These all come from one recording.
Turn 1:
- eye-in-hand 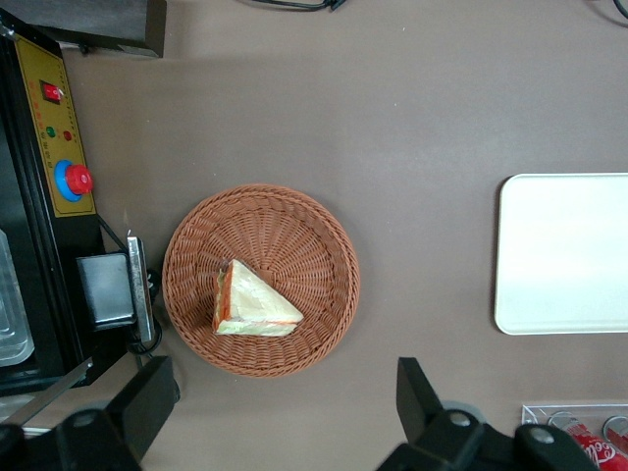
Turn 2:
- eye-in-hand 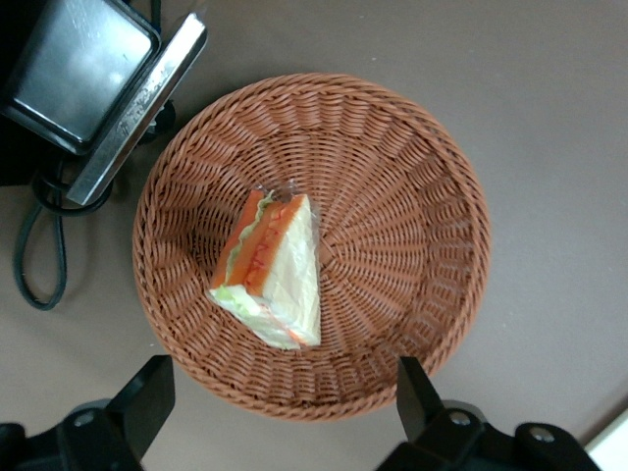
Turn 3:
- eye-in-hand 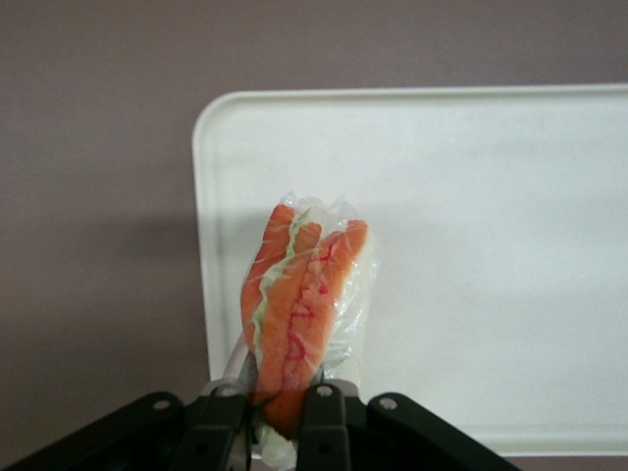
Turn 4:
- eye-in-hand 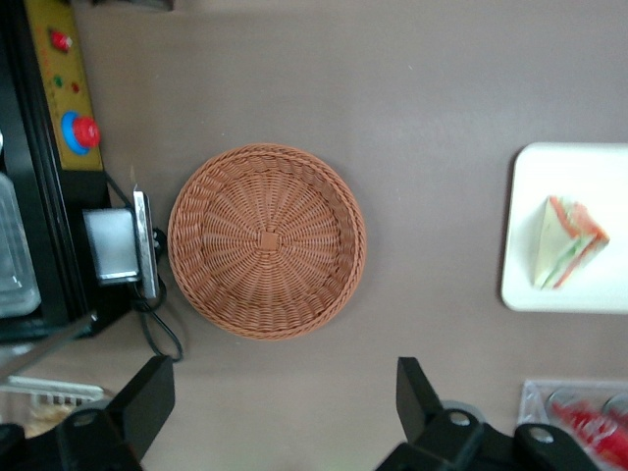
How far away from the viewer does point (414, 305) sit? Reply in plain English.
Roughly 63.2 cm.
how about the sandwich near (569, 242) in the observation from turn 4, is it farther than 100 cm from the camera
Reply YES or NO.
NO.
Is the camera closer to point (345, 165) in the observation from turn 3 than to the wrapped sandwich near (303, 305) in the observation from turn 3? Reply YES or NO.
NO.
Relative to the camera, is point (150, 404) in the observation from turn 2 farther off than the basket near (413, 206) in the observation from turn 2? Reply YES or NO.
NO.
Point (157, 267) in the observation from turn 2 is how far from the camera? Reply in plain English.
Close to 31.3 cm.
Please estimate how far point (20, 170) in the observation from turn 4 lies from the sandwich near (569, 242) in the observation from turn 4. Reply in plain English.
Roughly 71.6 cm in a straight line.
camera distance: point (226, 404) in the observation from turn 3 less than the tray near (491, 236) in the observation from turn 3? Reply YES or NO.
YES.
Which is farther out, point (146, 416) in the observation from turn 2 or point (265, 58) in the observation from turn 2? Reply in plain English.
Point (265, 58) in the observation from turn 2 lies farther out.
